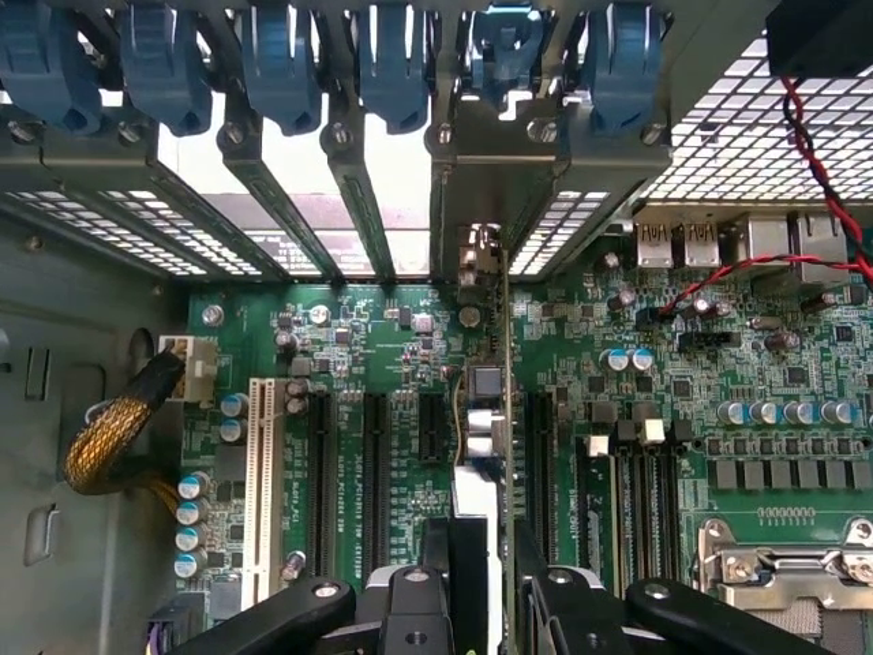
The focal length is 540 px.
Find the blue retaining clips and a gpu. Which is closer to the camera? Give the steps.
Blue retaining clips: pixel (397, 60), depth ≈ 9.0 cm
Gpu: pixel (482, 450), depth ≈ 14.5 cm
Depths: 9.0 < 14.5
Answer: blue retaining clips
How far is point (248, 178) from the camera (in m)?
0.112
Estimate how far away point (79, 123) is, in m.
0.100
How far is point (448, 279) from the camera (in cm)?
20.6
